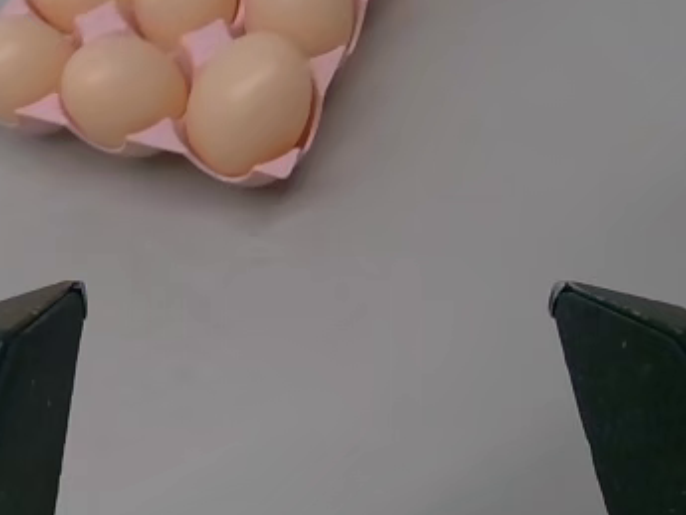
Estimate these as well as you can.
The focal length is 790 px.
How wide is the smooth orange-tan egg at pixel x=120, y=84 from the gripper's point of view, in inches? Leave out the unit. 1.6
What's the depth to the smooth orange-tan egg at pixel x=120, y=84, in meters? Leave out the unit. 0.257
